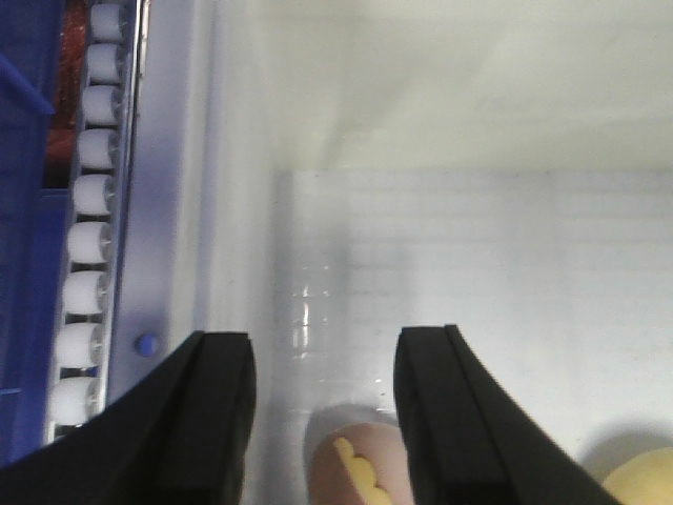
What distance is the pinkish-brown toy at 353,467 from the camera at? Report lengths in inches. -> Estimated at 11.2 in.
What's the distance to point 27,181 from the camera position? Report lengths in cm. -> Depth: 38.6 cm.
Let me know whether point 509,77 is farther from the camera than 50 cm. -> no
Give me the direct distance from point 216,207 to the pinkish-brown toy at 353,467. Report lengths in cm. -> Close to 18.8 cm.
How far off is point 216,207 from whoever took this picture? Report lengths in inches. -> It's 6.6 in away.
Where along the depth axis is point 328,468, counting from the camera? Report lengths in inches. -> Close to 11.4 in.
